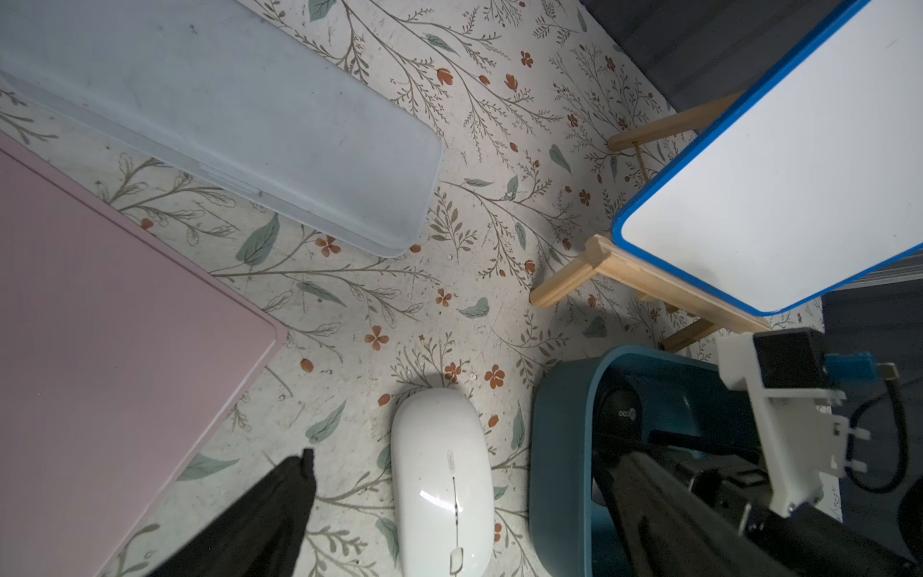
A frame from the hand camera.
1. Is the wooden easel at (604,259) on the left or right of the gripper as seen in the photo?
Right
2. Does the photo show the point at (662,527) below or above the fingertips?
Below
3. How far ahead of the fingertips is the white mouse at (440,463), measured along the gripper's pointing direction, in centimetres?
About 5.8 centimetres
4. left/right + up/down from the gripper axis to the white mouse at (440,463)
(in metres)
Left by 0.011 metres / down by 0.076 metres
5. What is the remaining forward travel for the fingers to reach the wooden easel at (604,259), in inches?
About 4.7 inches
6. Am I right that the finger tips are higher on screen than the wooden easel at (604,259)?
No
